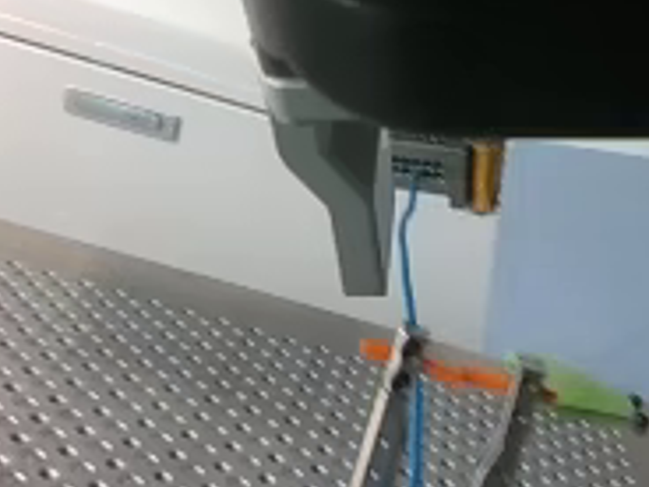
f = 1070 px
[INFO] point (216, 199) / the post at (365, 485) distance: 97 cm.
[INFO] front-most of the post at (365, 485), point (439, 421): The post at (365, 485).
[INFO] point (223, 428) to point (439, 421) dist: 13 cm.
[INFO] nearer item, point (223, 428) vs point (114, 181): Point (223, 428).
